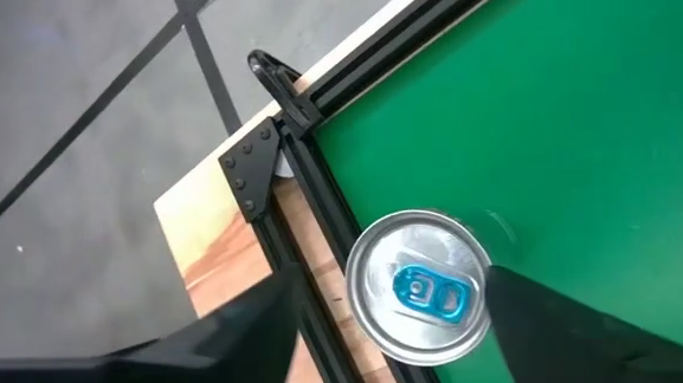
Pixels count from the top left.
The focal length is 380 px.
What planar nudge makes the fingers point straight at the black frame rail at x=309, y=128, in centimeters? 4.6cm left and 2.0cm up should do it.
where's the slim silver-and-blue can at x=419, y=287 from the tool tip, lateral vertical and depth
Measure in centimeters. 0.9cm right, 1.0cm down and 1.3cm forward in the gripper frame.
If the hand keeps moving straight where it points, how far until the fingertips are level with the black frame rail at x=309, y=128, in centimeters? About 18.0cm, forward only.
